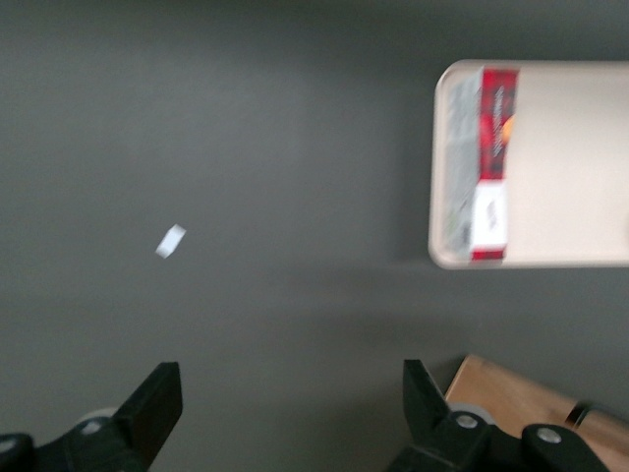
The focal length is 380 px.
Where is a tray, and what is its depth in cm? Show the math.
Location: (576, 157)
Edges: (528, 62), (528, 266)
Span in pixels = 266 - 62 = 204 px
Actual span ≈ 27.5 cm
Distance from the camera = focal length * actual span / span in pixels = 380 * 27.5 / 204 = 51.2 cm
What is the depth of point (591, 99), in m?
0.508
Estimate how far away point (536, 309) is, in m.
0.550
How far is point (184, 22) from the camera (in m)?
0.469
